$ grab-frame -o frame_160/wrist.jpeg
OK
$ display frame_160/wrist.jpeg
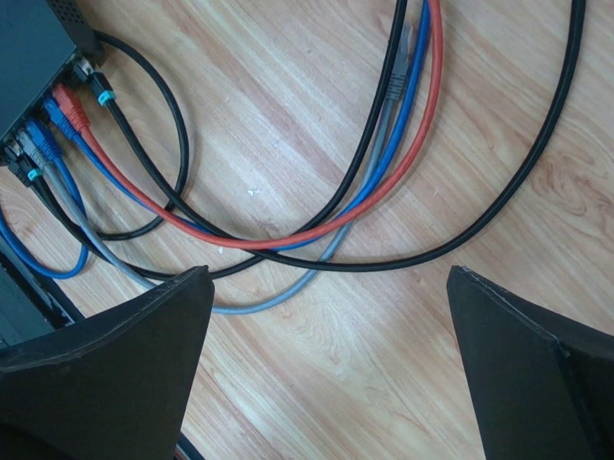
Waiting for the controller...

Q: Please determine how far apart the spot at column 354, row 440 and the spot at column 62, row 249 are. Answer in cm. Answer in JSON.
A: {"value_cm": 30}
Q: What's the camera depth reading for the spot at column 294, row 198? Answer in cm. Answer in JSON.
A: {"value_cm": 29}
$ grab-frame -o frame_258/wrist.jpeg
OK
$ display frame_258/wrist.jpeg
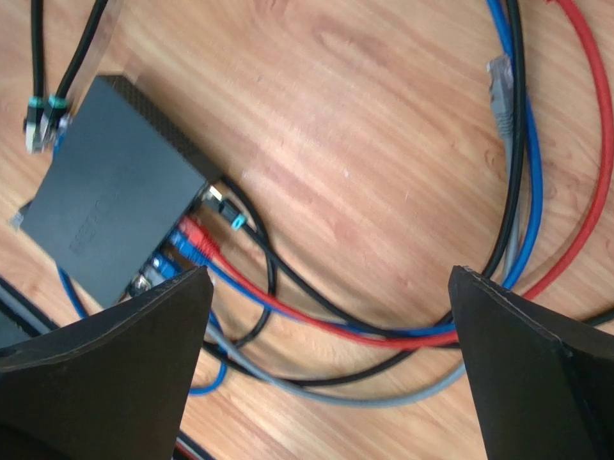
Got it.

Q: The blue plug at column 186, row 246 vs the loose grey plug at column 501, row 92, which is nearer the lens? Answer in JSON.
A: {"value": "loose grey plug"}
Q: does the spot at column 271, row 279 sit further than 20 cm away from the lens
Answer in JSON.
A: {"value": true}
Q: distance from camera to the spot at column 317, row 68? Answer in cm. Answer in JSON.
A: {"value_cm": 26}
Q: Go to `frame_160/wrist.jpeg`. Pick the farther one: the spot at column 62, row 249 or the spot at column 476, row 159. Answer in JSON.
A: {"value": "spot at column 62, row 249"}
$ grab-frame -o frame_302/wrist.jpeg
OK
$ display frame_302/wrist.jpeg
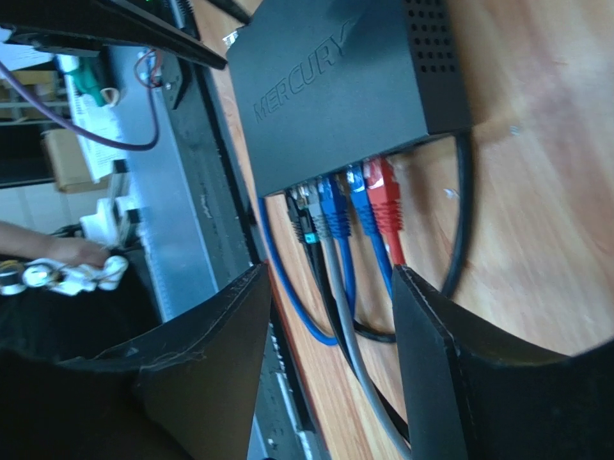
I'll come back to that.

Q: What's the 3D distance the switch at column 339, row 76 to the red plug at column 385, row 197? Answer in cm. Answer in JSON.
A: {"value_cm": 6}
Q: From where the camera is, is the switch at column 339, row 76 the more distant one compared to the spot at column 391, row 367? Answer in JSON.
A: {"value": false}
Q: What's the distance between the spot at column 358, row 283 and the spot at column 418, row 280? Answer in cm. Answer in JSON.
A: {"value_cm": 13}
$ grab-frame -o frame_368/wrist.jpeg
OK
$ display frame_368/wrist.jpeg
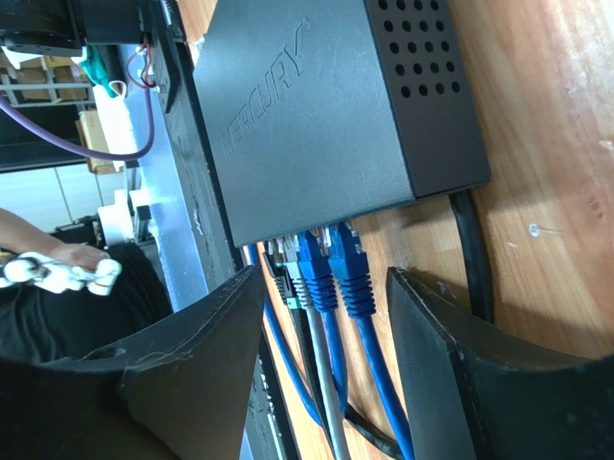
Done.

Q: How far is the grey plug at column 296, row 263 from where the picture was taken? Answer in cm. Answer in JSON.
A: {"value_cm": 17}
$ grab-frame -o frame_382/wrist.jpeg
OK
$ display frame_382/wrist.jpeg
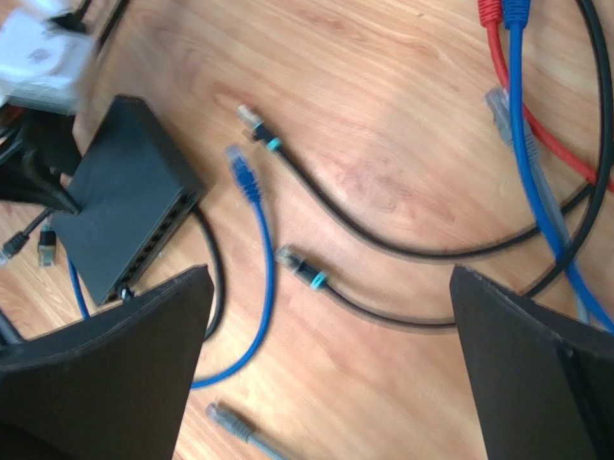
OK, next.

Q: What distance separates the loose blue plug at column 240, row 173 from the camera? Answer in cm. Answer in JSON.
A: {"value_cm": 30}
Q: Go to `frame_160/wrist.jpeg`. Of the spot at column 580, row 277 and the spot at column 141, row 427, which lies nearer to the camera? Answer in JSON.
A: {"value": "spot at column 141, row 427"}
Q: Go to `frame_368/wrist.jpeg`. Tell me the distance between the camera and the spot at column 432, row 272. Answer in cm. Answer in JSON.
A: {"value_cm": 13}
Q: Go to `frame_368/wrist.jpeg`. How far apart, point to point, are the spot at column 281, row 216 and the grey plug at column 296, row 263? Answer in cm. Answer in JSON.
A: {"value_cm": 3}
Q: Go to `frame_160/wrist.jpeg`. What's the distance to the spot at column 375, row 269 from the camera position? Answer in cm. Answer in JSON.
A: {"value_cm": 27}
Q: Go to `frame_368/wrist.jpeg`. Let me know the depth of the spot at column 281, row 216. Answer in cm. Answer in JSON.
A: {"value_cm": 16}
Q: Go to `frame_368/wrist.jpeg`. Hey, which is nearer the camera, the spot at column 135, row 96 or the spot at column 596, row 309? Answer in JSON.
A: {"value": "spot at column 596, row 309"}
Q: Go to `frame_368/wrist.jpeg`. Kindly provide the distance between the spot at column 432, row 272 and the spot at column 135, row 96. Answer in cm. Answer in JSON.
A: {"value_cm": 70}
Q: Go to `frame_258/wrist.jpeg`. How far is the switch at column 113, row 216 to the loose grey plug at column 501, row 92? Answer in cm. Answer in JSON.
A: {"value_cm": 27}
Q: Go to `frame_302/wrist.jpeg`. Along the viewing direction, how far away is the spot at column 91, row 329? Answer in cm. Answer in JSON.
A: {"value_cm": 89}
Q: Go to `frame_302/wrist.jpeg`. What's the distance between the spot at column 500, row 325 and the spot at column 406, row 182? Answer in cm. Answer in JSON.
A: {"value_cm": 8}
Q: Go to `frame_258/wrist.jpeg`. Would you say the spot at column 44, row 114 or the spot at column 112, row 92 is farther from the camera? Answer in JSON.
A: {"value": "spot at column 44, row 114"}
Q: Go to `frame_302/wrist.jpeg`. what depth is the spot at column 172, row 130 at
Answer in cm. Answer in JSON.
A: {"value_cm": 52}
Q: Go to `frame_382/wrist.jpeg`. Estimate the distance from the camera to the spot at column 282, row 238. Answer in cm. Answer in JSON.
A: {"value_cm": 30}
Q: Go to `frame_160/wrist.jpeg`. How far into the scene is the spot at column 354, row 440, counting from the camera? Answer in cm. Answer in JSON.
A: {"value_cm": 32}
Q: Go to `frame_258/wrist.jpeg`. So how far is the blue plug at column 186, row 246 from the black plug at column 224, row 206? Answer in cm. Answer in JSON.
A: {"value_cm": 5}
